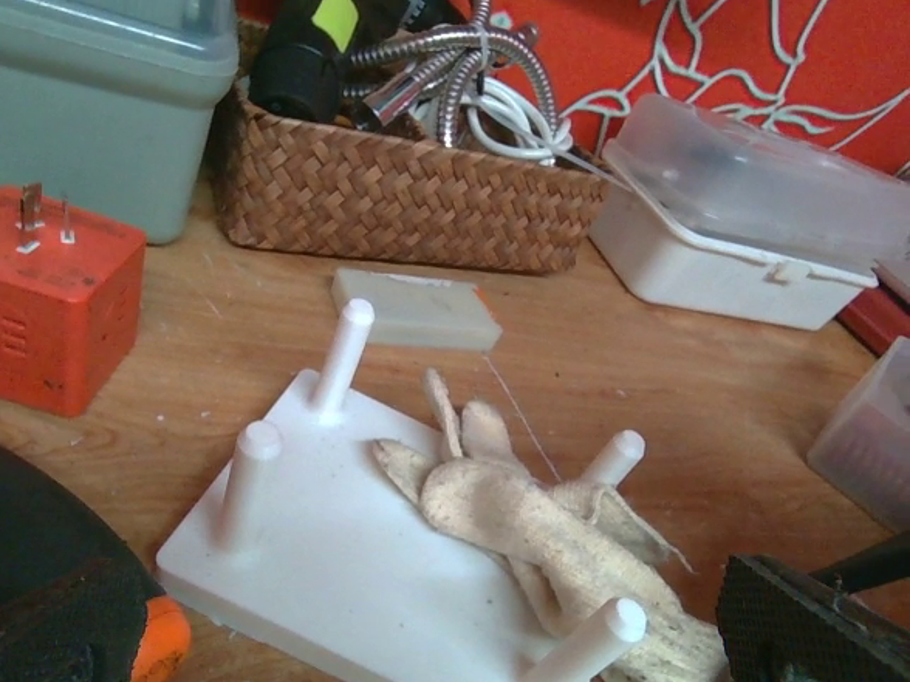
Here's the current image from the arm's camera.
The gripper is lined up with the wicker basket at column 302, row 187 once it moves 74 millimeters left and 19 millimeters up.
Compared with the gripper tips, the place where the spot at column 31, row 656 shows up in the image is lower.
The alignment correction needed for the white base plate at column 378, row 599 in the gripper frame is 19 millimeters left and 95 millimeters down.
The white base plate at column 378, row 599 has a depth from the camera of 216 millimeters.
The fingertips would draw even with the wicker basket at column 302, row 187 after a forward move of 285 millimeters.
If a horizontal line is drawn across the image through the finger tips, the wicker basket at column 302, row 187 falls above it.
